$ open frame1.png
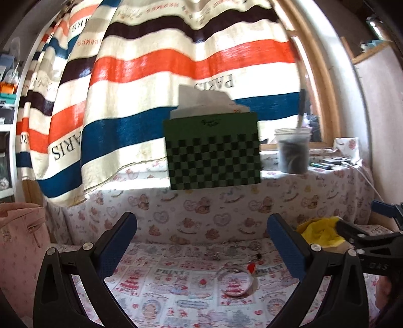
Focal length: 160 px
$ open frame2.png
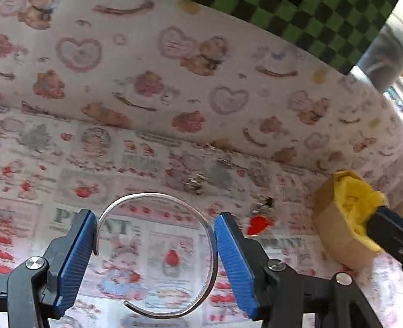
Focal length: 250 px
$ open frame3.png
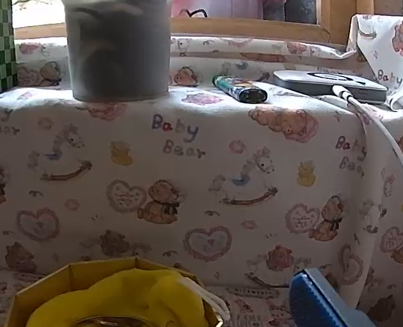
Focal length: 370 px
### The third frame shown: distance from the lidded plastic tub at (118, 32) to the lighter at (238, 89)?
About 9.5 cm

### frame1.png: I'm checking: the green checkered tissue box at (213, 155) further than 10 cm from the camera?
Yes

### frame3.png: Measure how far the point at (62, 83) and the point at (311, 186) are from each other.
About 24.6 cm

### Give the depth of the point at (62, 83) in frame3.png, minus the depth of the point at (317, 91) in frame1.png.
-6.4 cm

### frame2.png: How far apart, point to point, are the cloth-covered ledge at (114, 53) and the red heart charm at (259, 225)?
About 19.7 cm

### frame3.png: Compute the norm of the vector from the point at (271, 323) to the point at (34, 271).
About 19.9 cm

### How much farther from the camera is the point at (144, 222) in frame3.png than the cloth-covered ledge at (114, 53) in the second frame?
10.5 cm

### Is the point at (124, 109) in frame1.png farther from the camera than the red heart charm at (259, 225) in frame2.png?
Yes

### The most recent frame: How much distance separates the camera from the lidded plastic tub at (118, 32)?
About 23.8 cm

